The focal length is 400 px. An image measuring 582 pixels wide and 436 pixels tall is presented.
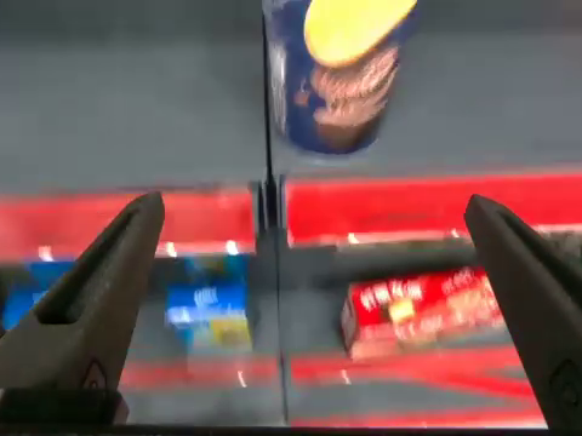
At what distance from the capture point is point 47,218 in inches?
9.44

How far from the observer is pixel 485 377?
2.060ft

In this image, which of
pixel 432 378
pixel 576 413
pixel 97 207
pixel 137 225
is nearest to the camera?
pixel 576 413

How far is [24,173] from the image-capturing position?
243mm

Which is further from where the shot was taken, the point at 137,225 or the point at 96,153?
the point at 96,153

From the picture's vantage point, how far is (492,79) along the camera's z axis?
0.940 ft

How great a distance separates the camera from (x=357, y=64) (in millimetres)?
194

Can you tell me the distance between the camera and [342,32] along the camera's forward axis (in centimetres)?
18.1

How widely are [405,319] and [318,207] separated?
0.333 metres

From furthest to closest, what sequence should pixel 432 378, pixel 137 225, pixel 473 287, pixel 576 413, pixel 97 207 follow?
1. pixel 432 378
2. pixel 473 287
3. pixel 97 207
4. pixel 137 225
5. pixel 576 413

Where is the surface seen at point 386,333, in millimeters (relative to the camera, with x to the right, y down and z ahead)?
(128, 157, 535)

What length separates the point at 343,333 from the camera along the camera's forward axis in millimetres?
609

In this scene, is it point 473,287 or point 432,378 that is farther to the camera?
point 432,378

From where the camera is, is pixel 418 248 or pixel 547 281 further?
pixel 418 248

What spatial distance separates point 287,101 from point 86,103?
154 millimetres

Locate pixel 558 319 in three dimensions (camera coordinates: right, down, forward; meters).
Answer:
(0.055, 0.021, 0.082)

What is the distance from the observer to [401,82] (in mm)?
286

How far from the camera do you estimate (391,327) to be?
1.706 feet

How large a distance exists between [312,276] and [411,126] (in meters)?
0.444

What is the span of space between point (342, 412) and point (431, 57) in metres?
0.522

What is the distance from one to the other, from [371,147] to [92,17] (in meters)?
0.269

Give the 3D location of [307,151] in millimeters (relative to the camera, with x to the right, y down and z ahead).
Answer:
(10, -41, 247)

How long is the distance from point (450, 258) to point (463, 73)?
18.05 inches
